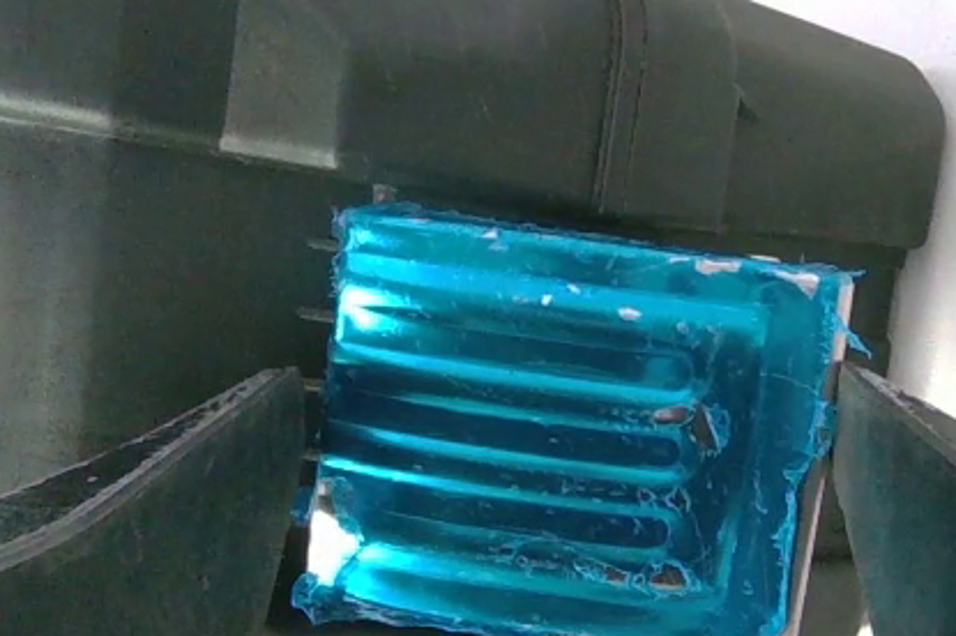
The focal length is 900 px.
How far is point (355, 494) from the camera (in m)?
0.150
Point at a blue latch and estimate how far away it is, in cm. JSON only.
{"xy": [570, 427], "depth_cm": 14.8}
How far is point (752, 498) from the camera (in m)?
0.147
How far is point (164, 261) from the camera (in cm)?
15.2
